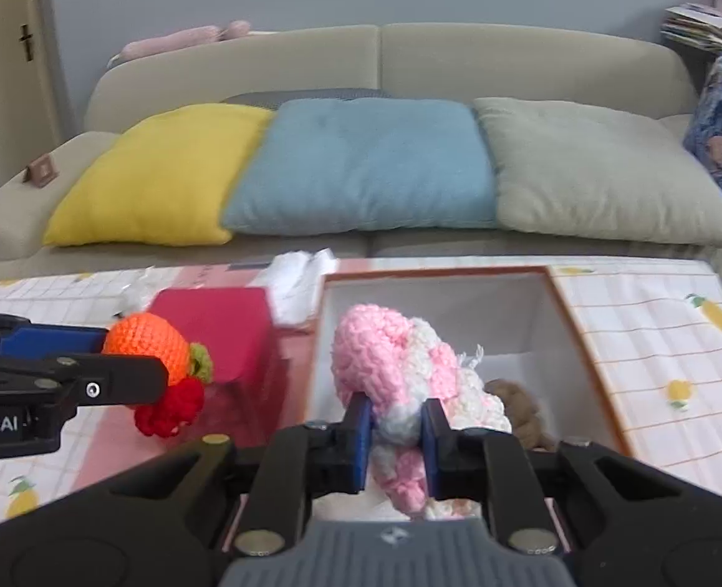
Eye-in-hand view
Could you estimate how far the spot at [491, 76] is from the camera? Reply in plain English.
In this image, the depth of the spot at [491, 76] is roughly 46.0 inches.

Could you estimate how far the spot at [633, 503] is from the camera? Reply in plain English.
In this image, the depth of the spot at [633, 503] is roughly 2.3 inches.

Could you estimate how far the spot at [129, 116] is from the camera? Reply in plain English.
In this image, the depth of the spot at [129, 116] is roughly 51.3 inches.

Could you estimate how far the spot at [188, 211] is from the camera? Reply in plain English.
In this image, the depth of the spot at [188, 211] is roughly 27.6 inches.

Could you estimate how far the spot at [640, 449] is from the camera? Reply in plain English.
In this image, the depth of the spot at [640, 449] is roughly 14.6 inches.

Could you estimate how far the spot at [425, 184] is from the camera? Reply in plain English.
In this image, the depth of the spot at [425, 184] is roughly 26.4 inches.

